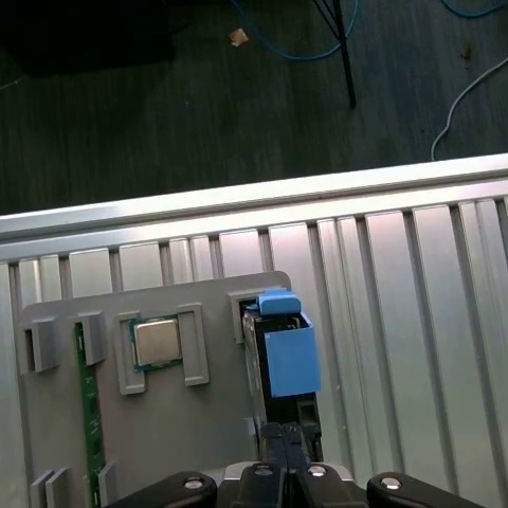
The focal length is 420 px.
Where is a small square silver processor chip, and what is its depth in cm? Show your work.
Position in the image: (158, 343)
Edge pixels: (154, 321), (159, 364)
Apparent size = √((159 - 154)² + (364 - 321)²) = 43 px
True size ≈ 3.2 cm
Distance = focal length × true size / apparent size = 420 × 3.2 / 43 = 31.3 cm
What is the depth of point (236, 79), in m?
1.182
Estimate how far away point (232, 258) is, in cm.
33.0
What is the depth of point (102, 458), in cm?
29.9
